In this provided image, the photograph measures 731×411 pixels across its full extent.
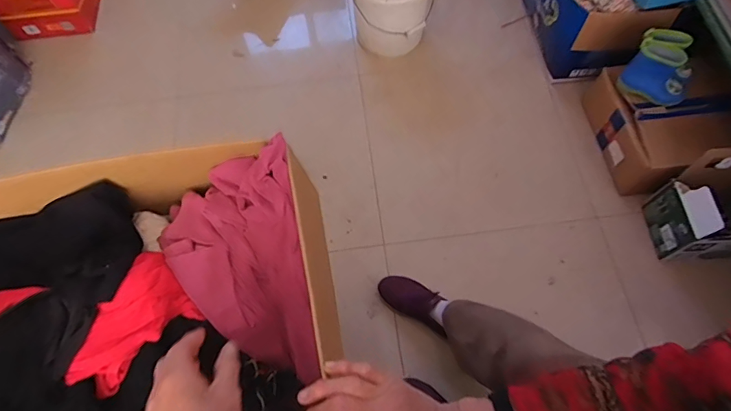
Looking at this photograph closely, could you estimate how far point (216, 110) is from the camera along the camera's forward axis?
137.5 cm

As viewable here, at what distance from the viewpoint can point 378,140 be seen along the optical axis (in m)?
1.29

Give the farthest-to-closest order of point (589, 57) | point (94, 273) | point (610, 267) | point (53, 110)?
1. point (53, 110)
2. point (589, 57)
3. point (610, 267)
4. point (94, 273)

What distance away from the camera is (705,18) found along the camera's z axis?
1.06m

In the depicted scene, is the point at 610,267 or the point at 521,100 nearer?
the point at 610,267

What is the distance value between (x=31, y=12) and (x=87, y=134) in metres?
0.38

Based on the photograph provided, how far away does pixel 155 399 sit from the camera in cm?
35.8

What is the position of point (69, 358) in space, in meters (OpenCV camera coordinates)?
(-0.305, 0.158, 0.465)

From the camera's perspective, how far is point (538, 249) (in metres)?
1.14

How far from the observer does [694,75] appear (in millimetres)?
1113

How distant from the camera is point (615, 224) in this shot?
1.17 m

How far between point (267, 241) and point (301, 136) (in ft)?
2.57

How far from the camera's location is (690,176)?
1.08 meters

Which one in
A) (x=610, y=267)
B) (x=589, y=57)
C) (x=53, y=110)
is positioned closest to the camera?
(x=610, y=267)

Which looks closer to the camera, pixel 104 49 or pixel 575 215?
pixel 575 215

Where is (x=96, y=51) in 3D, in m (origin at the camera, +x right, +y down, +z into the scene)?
(-0.840, -0.480, 1.409)

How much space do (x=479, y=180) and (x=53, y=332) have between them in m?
1.06

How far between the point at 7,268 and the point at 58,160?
1.06m

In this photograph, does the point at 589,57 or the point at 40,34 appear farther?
the point at 40,34

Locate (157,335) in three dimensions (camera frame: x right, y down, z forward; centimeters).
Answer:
(-21.5, 13.4, 46.7)

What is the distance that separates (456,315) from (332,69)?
83.9 cm

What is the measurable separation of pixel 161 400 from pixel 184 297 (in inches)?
6.73

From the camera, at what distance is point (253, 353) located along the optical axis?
1.719 feet
